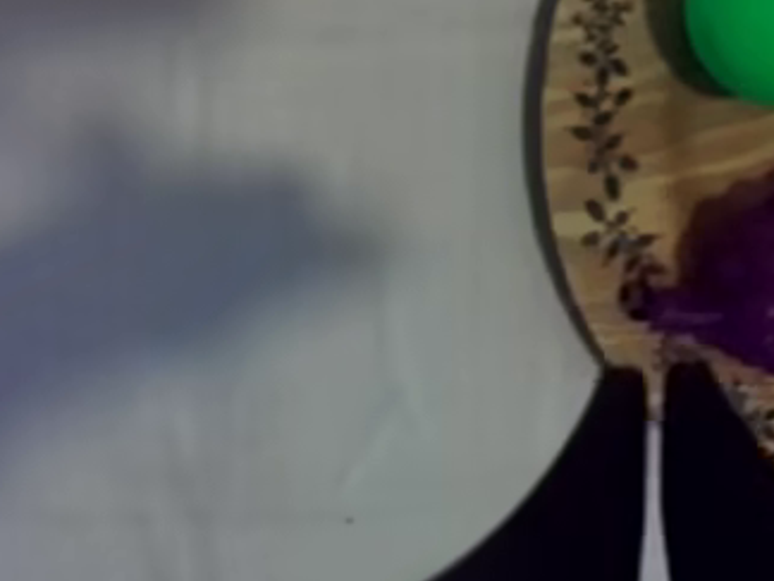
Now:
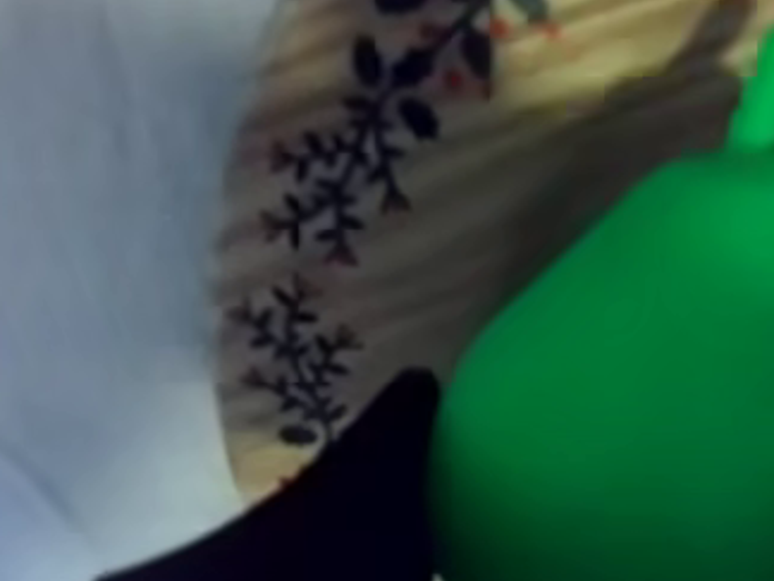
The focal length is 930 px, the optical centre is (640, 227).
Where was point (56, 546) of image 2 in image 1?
[371, 150]
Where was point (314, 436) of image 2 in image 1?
[596, 60]
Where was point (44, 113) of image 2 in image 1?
out of view
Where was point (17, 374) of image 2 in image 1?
[408, 14]
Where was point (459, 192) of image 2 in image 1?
out of view
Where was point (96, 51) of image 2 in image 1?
out of view
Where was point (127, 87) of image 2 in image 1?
out of view
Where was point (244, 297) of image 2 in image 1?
out of view
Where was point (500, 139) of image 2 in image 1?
out of view
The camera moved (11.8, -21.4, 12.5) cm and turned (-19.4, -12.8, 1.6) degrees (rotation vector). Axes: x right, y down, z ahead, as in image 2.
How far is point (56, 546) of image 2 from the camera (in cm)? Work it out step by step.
Same point in image 1: (371, 150)
Lens distortion: too large to triangulate
Estimated depth ≈ 18.6 cm
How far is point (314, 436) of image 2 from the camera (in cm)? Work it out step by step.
Same point in image 1: (596, 60)
Lens distortion: too large to triangulate
Estimated depth ≈ 17.3 cm
